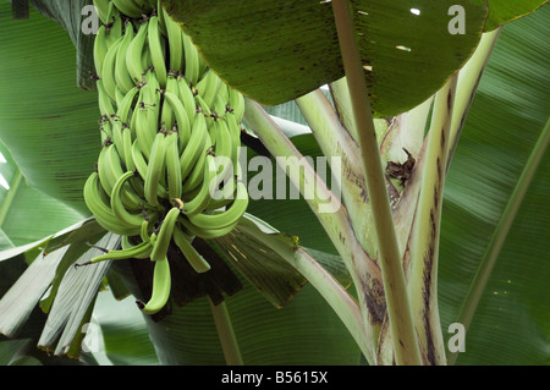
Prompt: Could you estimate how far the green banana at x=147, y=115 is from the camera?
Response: Roughly 195 cm from the viewpoint.

